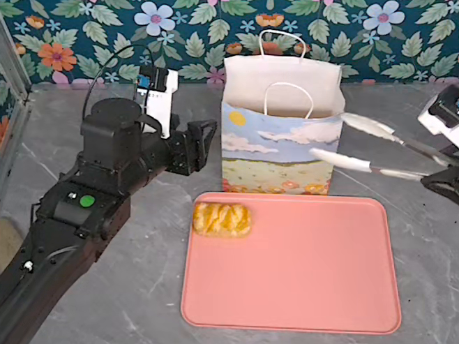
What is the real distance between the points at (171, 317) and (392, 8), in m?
0.772
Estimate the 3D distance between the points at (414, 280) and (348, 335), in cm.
16.5
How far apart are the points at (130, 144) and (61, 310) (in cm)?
47.3
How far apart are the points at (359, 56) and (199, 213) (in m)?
0.542
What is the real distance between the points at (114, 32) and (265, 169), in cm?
48.8
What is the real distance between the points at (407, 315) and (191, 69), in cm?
71.4
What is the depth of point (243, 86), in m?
0.934
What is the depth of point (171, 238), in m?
0.985
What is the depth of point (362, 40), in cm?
117.0
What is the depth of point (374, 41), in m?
1.169
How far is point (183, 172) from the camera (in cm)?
69.0
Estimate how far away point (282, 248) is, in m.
0.959
